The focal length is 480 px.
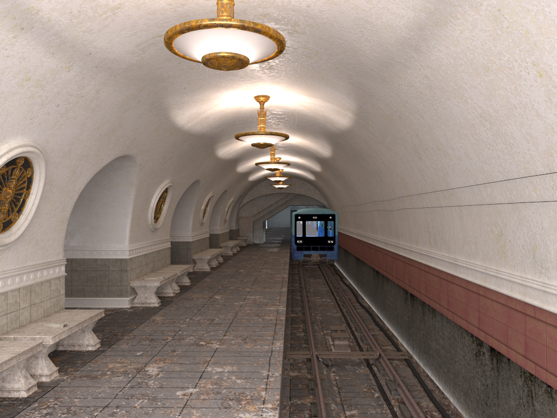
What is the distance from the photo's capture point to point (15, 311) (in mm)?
5684

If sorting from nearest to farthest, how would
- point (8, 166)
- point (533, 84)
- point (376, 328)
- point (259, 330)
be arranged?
1. point (533, 84)
2. point (8, 166)
3. point (259, 330)
4. point (376, 328)

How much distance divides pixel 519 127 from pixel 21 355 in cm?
509

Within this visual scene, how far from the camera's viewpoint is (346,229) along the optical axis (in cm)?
2036

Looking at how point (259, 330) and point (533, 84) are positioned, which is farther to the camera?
point (259, 330)

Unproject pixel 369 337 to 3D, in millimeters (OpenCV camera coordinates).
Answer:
(2009, 2841, 10698)

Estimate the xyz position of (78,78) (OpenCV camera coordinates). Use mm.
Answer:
(-2164, -1416, 5223)

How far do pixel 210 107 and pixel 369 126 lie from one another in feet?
9.55

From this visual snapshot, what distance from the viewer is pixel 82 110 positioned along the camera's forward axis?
19.1 feet

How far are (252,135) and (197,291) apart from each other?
4.69 m

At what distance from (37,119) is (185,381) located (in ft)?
10.7

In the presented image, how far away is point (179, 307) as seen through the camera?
9536mm

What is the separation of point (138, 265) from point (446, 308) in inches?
247

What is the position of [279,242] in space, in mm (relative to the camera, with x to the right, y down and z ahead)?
(88, 2176, 31378)

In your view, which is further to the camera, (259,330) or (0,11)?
(259,330)

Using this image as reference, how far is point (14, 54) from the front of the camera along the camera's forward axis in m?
4.19

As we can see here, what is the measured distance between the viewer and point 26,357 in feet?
15.8

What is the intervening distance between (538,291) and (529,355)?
0.69 meters

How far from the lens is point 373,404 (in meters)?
7.56

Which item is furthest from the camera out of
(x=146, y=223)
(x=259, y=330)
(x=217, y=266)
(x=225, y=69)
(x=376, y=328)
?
(x=217, y=266)

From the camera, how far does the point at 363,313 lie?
45.5 feet

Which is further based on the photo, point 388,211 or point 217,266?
point 217,266

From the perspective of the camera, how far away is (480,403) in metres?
6.24
